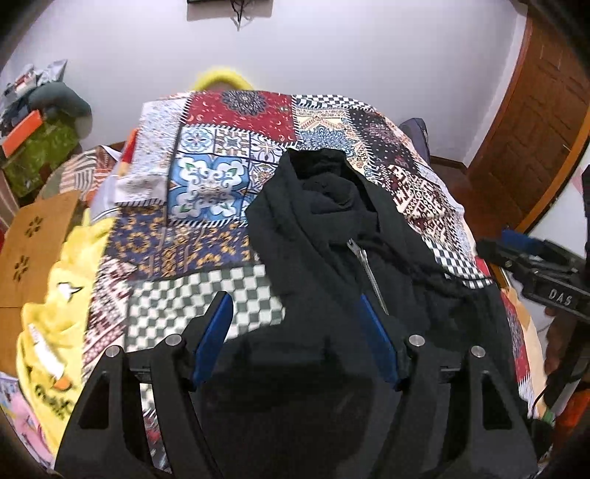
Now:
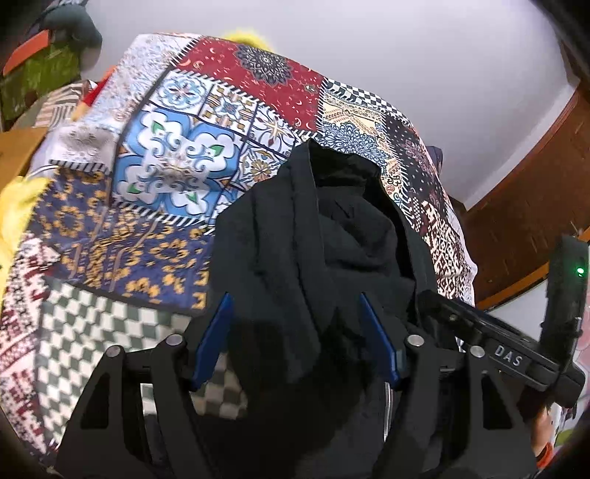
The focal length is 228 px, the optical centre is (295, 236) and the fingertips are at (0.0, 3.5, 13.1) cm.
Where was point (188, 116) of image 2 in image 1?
[208, 155]
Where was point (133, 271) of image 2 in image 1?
[200, 253]
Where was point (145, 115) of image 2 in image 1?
[179, 160]
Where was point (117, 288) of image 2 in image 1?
[190, 267]
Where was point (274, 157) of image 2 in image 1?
[272, 167]
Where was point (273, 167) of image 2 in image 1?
[273, 174]
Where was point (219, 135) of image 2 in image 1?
[231, 162]
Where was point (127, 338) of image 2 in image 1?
[200, 297]
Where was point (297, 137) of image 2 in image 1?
[284, 148]
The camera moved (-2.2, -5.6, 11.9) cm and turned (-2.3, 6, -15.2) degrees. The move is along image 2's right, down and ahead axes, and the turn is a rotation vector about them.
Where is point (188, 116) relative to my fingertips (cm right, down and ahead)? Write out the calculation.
Same point in image 1: (208, 155)
Lens distortion: too large to triangulate
Depth by eye ≈ 20.8 cm
Right of the camera ≈ -11.9 cm
Down from the camera ≈ -13.3 cm
Offset = (right, down, depth) - fingertips = (-11.9, -13.3, 20.8) - (0.0, 3.5, 13.1) = (-11.9, -16.8, 7.7) cm
Between the fingers? no
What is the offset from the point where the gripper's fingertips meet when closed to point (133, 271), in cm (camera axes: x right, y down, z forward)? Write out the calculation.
Same point in image 1: (200, 253)
Lens distortion: too large to triangulate
Depth by eye ≈ 15.6 cm
Right of the camera ≈ -13.8 cm
Down from the camera ≈ 3.0 cm
Offset = (right, down, depth) - fingertips = (-13.8, 3.0, 15.6) - (0.0, 3.5, 13.1) = (-13.8, -0.5, 2.5) cm
Between the fingers? no
